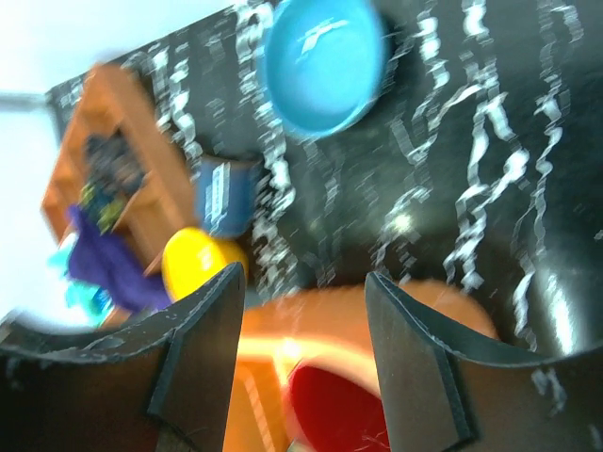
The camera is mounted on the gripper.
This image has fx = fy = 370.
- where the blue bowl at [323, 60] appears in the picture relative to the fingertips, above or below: Above.
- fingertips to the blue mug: 23.7 cm.
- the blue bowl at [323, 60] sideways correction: 1.9 cm to the right.
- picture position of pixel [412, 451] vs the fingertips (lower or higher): Lower.
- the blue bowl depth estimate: 32.4 cm.
